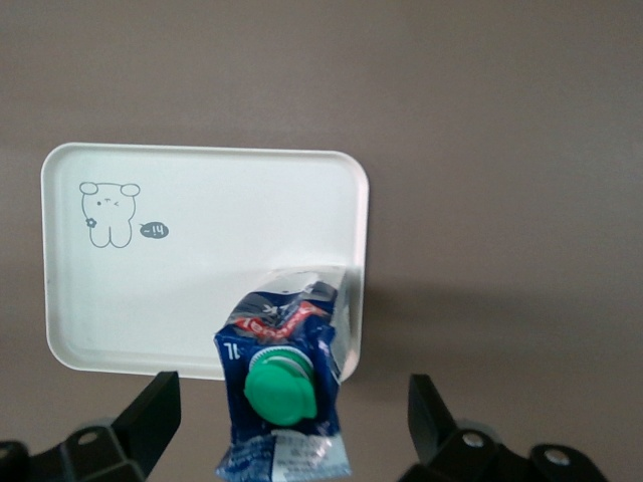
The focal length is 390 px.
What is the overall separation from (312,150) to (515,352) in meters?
0.273

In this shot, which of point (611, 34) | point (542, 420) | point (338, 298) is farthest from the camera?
point (542, 420)

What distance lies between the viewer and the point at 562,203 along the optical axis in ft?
1.166

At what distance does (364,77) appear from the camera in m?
0.354

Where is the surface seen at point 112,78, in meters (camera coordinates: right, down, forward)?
(-0.202, -0.156, 0.367)

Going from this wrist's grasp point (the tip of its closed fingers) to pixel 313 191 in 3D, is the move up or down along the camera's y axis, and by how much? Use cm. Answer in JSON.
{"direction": "up", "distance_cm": 10.8}

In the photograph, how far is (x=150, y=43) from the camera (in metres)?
0.362

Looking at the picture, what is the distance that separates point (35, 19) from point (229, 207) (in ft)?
0.839

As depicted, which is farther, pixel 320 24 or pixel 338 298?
pixel 320 24

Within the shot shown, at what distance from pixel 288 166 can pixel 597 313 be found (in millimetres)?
322

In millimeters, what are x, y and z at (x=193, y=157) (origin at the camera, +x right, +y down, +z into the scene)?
(-124, -81, 368)

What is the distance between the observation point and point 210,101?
14.31 inches

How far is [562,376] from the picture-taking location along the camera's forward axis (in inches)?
14.55

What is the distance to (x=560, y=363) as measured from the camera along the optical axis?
369 millimetres

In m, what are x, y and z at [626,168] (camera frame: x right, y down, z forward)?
(0.275, -0.068, 0.350)

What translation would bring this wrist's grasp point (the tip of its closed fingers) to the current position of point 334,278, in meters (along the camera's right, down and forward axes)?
(0.019, -0.031, 0.149)

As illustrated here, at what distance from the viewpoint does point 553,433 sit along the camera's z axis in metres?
0.375

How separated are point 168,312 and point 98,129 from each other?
19.0 cm

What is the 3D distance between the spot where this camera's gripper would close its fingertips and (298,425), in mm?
27

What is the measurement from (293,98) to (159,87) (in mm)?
129

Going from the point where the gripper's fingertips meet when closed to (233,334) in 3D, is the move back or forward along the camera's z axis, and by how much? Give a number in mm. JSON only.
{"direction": "forward", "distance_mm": 22}

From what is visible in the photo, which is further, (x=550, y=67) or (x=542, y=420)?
(x=542, y=420)

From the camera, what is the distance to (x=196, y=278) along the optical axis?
379 millimetres

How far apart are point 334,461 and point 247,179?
260 millimetres

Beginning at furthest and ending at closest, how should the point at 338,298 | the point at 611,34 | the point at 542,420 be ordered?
1. the point at 542,420
2. the point at 611,34
3. the point at 338,298

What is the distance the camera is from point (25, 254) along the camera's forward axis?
15.23 inches

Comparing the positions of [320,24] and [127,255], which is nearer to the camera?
[320,24]
